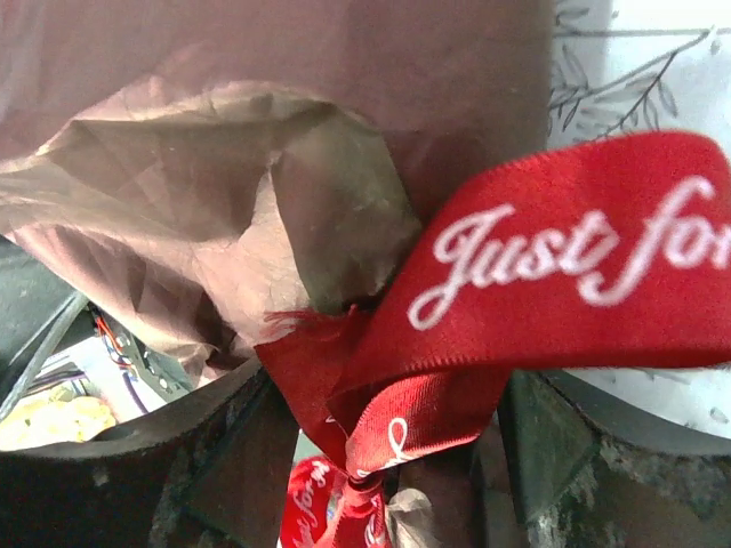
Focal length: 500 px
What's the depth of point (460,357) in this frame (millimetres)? 81 mm, roughly.
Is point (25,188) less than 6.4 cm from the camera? no
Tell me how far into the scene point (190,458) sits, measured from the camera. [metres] It's roughly 0.069 m from the lens.
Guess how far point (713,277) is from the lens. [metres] Maybe 0.067 m.
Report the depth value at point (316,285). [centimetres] 11.4 cm, roughly.
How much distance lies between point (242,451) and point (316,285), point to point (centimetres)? Estimated: 4.0 cm.
